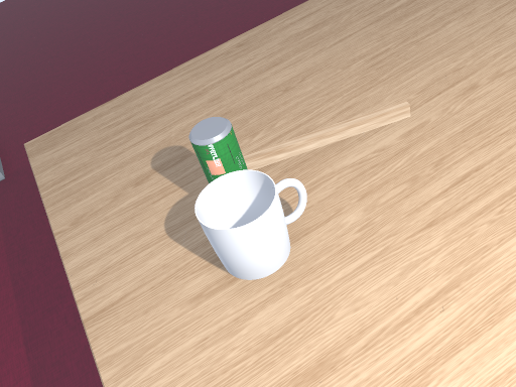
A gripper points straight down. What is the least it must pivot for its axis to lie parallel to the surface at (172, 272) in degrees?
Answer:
90
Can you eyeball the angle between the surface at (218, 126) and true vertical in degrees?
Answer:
90
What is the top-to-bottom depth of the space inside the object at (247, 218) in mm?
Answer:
85
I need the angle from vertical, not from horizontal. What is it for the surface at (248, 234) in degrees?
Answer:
1
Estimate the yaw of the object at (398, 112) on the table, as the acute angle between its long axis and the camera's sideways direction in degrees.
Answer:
12
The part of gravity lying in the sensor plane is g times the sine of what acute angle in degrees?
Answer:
49
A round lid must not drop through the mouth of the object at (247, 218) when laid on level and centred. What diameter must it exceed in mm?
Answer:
91
